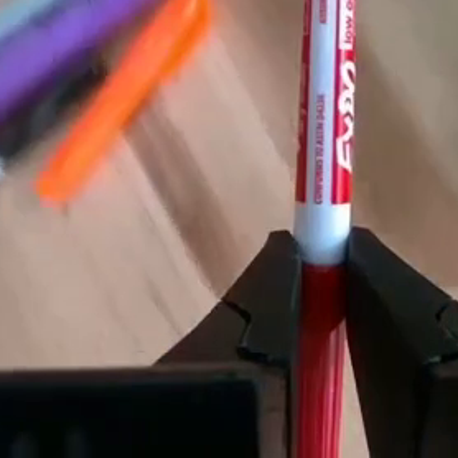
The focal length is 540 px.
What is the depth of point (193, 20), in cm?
17.8
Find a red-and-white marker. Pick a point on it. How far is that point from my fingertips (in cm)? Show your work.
Where the fingertips would meet: at (324, 252), depth ≈ 10.9 cm
Red-and-white marker: at (325, 63), depth ≈ 9.6 cm
Forward = object depth - fingertip depth = 9.6 - 10.9 = -1.3 cm
Right of the fingertips ≈ -0.1 cm
Down from the fingertips ≈ -3.6 cm
Total distance = √(forward² + right² + down²) = √((-1.3)² + (-0.1)² + (-3.6)²) = 3.8 cm
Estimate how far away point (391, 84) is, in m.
0.18
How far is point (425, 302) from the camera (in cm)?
7.4
